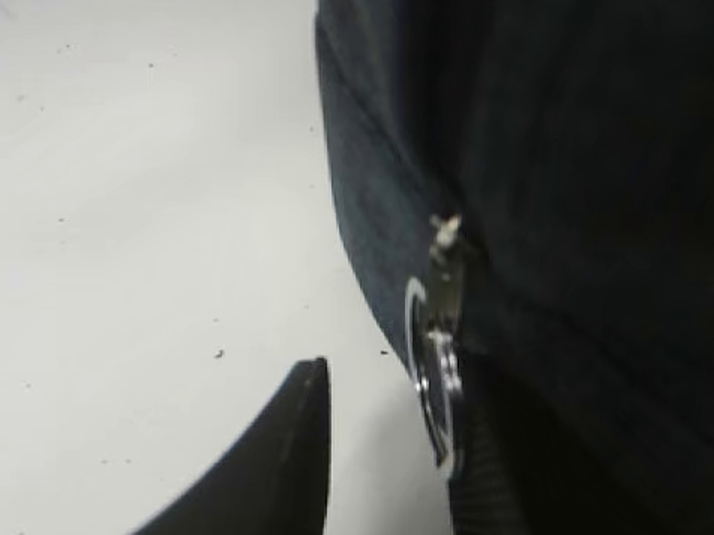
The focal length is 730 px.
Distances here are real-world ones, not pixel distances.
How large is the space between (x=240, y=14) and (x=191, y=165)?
7.0 centimetres

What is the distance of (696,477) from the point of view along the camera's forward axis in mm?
74

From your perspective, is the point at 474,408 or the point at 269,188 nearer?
the point at 474,408

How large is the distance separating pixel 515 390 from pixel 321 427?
0.028 m

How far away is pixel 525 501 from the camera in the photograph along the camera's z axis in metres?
0.078

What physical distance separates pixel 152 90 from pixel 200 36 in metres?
0.028

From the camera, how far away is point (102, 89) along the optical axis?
9.34 inches

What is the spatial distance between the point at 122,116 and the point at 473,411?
0.556 feet

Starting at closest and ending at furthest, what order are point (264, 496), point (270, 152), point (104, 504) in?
1. point (264, 496)
2. point (104, 504)
3. point (270, 152)

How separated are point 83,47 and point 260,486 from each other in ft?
0.688

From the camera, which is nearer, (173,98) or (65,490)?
(65,490)

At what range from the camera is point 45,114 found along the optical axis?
233 mm

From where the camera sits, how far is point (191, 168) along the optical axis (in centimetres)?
21.6

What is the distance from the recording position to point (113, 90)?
237 millimetres

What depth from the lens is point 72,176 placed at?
0.715 feet

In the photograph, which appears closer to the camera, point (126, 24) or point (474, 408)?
point (474, 408)

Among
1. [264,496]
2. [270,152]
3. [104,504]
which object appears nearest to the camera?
[264,496]

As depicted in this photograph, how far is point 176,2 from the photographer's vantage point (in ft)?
0.862

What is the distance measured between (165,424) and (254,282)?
4.1cm

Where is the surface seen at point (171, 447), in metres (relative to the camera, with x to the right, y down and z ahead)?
(-0.042, 0.041, 0.170)

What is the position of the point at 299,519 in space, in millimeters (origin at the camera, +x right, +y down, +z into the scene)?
(-7, 30, 90)

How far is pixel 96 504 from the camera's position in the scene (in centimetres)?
16.5

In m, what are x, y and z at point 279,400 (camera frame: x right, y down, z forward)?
(-0.011, 0.018, 0.102)
